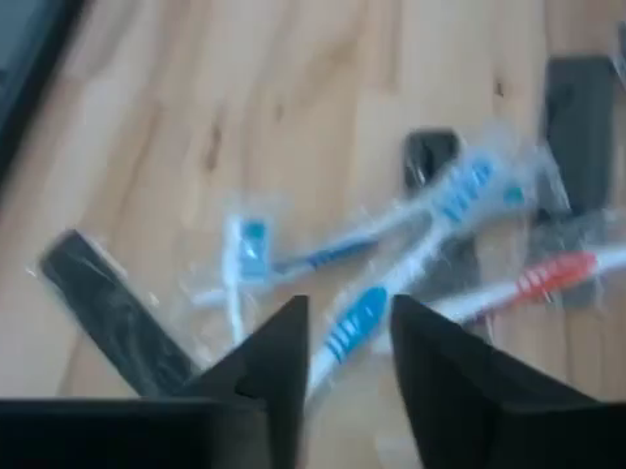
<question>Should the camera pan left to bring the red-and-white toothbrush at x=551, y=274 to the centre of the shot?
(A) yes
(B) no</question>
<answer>B</answer>
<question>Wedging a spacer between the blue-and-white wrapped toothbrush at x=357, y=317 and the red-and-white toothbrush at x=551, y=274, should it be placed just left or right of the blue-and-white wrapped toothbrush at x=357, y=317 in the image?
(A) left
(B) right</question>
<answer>B</answer>
